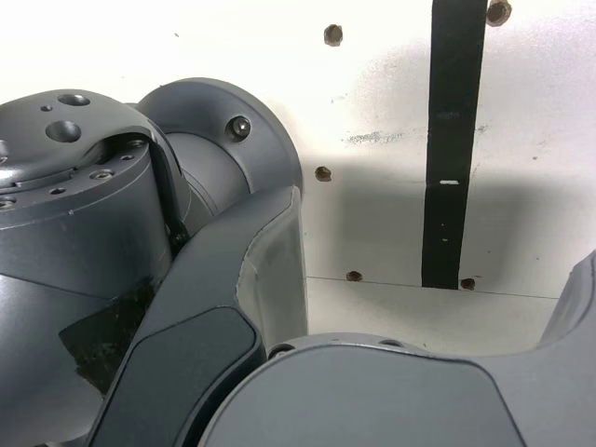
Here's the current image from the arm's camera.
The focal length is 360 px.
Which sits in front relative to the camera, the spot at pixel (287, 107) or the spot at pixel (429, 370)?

spot at pixel (429, 370)

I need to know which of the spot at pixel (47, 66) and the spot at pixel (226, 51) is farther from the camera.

spot at pixel (47, 66)

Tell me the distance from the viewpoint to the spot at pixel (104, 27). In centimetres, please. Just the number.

18.4

